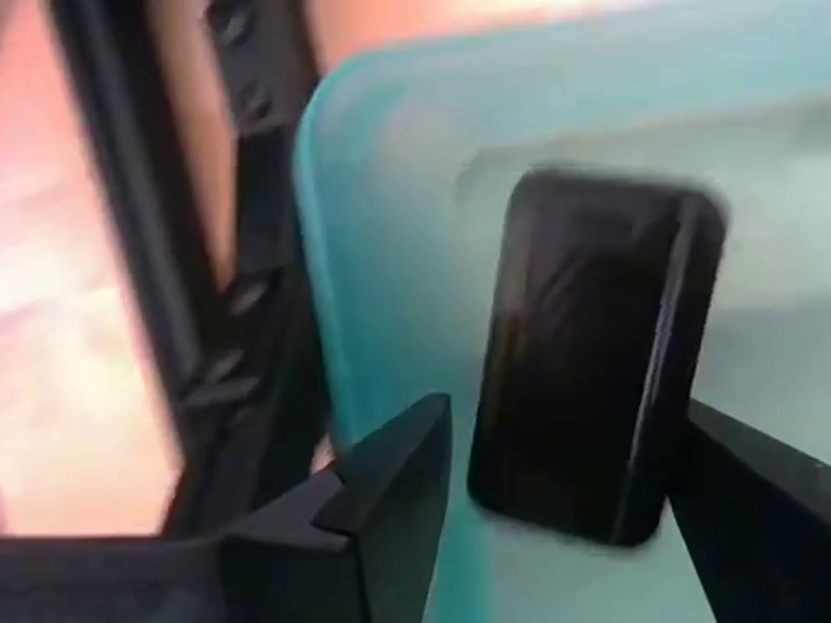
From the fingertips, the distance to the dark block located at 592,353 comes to 29 mm.
